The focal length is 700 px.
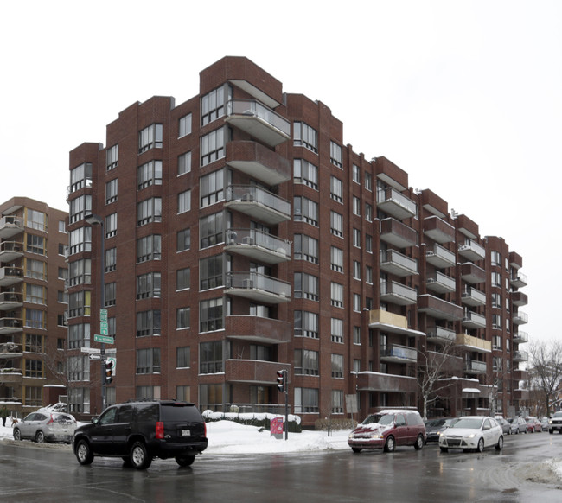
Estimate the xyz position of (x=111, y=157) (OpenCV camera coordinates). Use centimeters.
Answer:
(-1338, -739, 5512)

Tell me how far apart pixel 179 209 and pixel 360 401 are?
20.7 meters

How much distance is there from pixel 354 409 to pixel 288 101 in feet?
75.3

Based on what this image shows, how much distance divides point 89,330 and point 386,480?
41.2 m

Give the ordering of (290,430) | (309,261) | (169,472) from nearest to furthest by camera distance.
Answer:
(169,472)
(290,430)
(309,261)

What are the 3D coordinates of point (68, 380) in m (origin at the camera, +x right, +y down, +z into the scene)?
(-16.33, 9.94, 53.84)

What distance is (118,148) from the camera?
2136 inches

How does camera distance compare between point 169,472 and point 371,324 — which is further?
point 371,324

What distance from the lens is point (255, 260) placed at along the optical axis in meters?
46.2

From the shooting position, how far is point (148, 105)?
51.8 m

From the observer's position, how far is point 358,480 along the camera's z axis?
17.1 meters

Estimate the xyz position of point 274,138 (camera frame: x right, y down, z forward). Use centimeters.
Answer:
(-44, -769, 4769)

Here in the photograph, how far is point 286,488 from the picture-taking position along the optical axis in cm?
1534

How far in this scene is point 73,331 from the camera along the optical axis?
56.1m

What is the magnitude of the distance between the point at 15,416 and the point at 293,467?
45.9 metres

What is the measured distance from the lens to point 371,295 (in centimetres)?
5803

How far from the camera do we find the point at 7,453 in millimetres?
26031

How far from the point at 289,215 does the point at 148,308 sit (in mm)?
11921

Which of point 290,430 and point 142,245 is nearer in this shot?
point 290,430

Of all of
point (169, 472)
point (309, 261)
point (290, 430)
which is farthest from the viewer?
point (309, 261)

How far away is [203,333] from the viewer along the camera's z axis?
44688 millimetres

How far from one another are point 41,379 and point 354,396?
4615 centimetres
